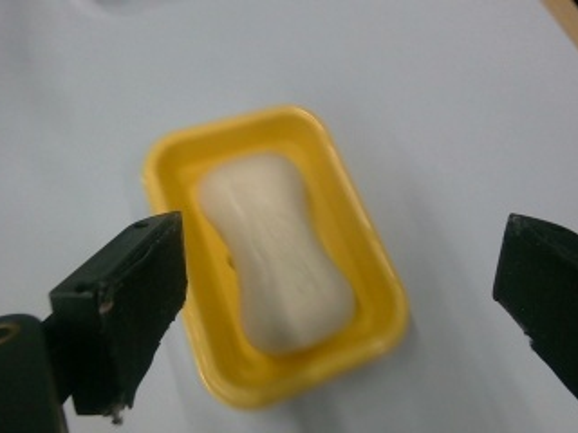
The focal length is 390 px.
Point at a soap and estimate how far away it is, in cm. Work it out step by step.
Position in the image: (297, 296)
Opposite edges: (244, 157), (310, 344)
Size in pixels = √((310 - 244)² + (344 - 157)²) = 198 px
True size ≈ 8.9 cm
Distance from the camera = focal length × true size / size in pixels = 390 × 8.9 / 198 = 17.5 cm
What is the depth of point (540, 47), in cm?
30.4
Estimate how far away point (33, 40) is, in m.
0.241
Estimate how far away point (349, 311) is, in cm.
16.8
